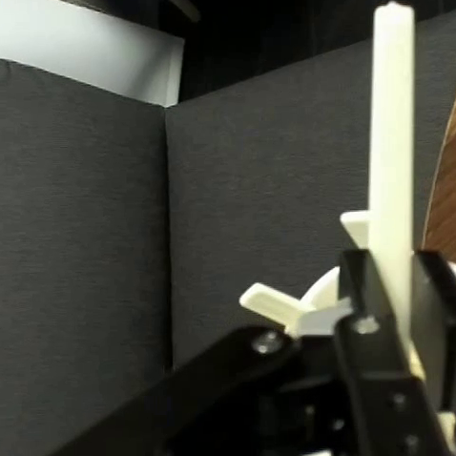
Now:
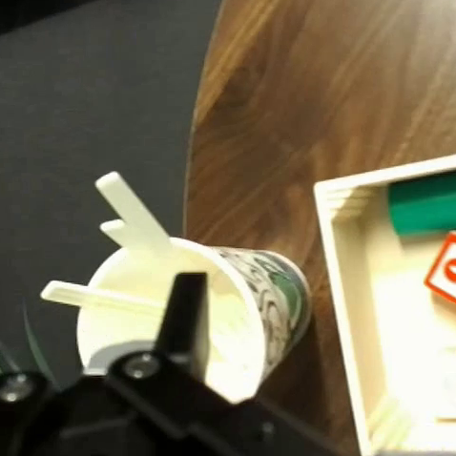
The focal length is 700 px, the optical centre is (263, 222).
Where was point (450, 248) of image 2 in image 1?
out of view
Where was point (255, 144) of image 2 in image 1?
out of view
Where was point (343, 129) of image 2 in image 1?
out of view
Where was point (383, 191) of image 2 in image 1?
out of view
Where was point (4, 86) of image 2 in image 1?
[233, 130]
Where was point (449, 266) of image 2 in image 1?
out of view
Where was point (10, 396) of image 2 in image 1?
on the gripper
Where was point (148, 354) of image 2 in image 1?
on the gripper
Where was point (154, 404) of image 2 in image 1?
on the gripper
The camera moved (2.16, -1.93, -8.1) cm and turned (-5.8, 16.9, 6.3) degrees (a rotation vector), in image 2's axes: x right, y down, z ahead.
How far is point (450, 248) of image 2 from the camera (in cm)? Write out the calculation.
Same point in image 1: out of view, so can't triangulate
Estimated depth ≈ 33.5 cm
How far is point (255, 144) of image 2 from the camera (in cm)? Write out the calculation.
Same point in image 1: out of view, so can't triangulate
Estimated depth ≈ 40.2 cm
